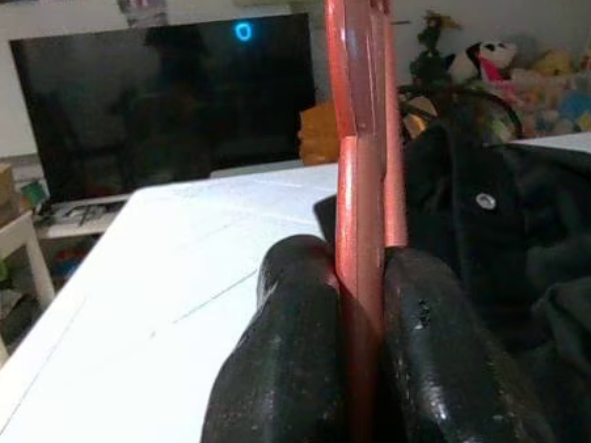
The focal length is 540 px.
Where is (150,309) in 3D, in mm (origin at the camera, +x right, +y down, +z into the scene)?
(-111, 68, 411)

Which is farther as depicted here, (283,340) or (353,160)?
(353,160)

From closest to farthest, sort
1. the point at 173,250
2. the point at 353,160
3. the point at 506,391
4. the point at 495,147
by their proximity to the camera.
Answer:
1. the point at 506,391
2. the point at 353,160
3. the point at 495,147
4. the point at 173,250

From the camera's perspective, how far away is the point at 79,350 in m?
0.364

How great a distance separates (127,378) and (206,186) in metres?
0.481

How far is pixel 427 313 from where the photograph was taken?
2.63 inches

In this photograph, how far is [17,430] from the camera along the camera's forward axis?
0.945 feet

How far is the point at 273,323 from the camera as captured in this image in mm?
66

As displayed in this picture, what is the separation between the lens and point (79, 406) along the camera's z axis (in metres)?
0.303

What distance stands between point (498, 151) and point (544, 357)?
0.651ft

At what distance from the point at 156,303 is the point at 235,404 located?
377 mm

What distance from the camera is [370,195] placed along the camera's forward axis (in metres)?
0.086

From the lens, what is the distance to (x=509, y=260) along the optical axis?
11.61 inches

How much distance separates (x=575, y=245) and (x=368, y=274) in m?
0.250

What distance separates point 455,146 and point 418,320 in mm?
331

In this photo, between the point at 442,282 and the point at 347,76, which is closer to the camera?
the point at 442,282

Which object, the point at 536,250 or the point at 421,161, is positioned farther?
the point at 421,161

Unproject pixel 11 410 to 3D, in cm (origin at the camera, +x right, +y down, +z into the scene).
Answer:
(-16.1, 10.7, 30.6)

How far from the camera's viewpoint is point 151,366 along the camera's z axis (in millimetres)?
335

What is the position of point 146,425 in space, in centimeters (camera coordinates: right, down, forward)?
(-7.8, 10.7, 28.0)

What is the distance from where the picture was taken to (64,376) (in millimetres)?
334

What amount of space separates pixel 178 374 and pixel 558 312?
216 mm

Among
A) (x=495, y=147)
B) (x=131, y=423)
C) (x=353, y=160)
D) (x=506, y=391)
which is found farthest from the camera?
(x=495, y=147)
